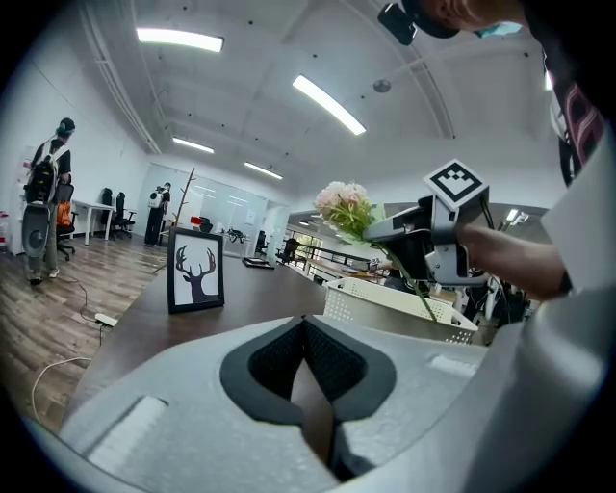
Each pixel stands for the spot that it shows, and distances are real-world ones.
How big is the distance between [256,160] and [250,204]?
1.596 meters

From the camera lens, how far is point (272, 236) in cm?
558.0

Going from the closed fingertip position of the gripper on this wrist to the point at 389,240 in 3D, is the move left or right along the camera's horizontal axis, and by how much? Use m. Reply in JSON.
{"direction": "right", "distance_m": 0.122}

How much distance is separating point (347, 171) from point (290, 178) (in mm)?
2622

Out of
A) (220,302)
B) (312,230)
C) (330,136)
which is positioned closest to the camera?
(220,302)

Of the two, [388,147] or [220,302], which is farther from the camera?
[388,147]

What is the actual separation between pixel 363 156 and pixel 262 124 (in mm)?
2645

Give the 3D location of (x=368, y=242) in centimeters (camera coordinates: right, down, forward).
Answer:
(10.6, -0.3, 23.0)

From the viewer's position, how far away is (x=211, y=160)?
397.5 cm

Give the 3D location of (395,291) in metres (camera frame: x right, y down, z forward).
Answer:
(0.314, 0.164, 0.444)

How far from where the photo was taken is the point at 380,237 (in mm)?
206

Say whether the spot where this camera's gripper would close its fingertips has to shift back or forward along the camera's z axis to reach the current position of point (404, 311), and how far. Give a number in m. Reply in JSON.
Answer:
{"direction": "forward", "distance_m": 0.126}

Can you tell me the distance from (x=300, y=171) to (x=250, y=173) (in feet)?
5.809

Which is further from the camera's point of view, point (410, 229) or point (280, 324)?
point (410, 229)

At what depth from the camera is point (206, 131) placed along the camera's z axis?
3236 millimetres

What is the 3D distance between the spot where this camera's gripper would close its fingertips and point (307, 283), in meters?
0.762

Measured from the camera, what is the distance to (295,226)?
229.64 inches

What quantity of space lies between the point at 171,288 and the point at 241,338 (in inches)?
13.49

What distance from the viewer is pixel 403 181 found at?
90.21 inches

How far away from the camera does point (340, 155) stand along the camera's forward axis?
3541 millimetres

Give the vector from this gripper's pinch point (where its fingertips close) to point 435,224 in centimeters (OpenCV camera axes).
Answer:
(14.5, -7.6, 2.6)

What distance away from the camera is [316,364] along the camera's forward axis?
7.8 centimetres

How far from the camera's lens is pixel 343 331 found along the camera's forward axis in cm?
7.6

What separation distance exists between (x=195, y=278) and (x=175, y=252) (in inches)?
3.29

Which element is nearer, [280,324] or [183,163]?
[280,324]

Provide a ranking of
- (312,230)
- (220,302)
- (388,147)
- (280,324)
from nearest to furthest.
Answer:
1. (280,324)
2. (220,302)
3. (388,147)
4. (312,230)

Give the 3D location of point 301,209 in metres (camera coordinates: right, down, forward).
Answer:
(-0.095, -1.228, 5.055)
